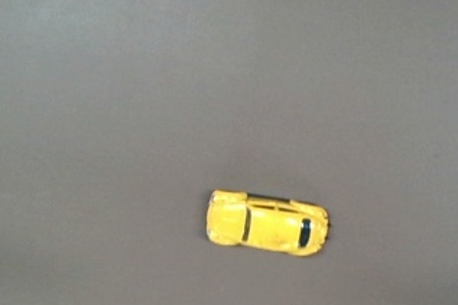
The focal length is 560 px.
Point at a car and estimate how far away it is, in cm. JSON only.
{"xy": [268, 223], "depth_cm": 46.9}
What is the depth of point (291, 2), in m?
0.465
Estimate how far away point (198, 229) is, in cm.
51.1
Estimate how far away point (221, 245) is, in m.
0.512
